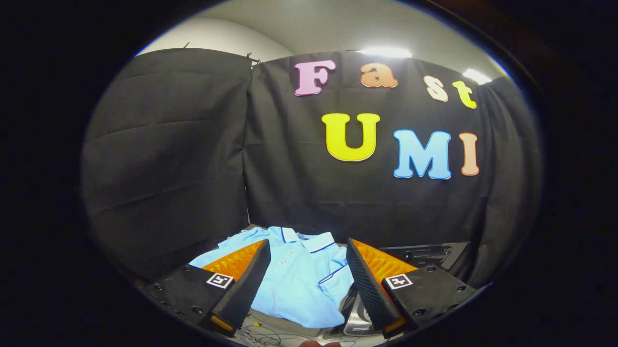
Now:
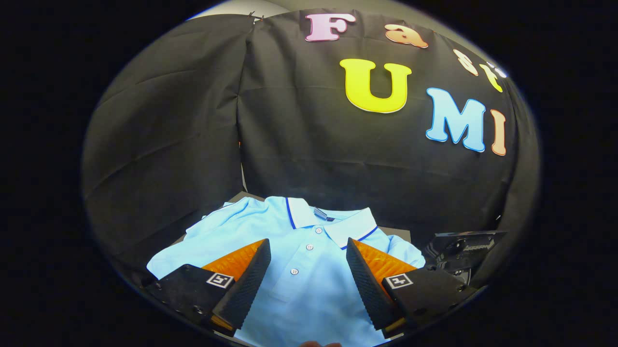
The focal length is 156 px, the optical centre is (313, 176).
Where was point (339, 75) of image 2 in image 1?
[321, 130]
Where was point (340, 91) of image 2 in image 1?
[322, 145]
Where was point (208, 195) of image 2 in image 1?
[220, 227]
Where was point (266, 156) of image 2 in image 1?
[267, 199]
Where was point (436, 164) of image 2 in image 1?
[407, 196]
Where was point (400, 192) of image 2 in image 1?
[378, 223]
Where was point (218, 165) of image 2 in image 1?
[228, 204]
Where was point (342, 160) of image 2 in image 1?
[326, 201]
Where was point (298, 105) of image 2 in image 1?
[290, 159]
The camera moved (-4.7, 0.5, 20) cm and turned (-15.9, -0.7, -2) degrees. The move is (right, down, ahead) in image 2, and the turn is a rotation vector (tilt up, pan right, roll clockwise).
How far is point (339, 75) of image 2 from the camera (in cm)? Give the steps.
Same point in image 1: (321, 130)
Lens distortion: too large to triangulate
Depth ≈ 53.4 cm
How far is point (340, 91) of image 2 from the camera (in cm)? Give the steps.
Same point in image 1: (322, 145)
Lens distortion: too large to triangulate
Depth ≈ 57.1 cm
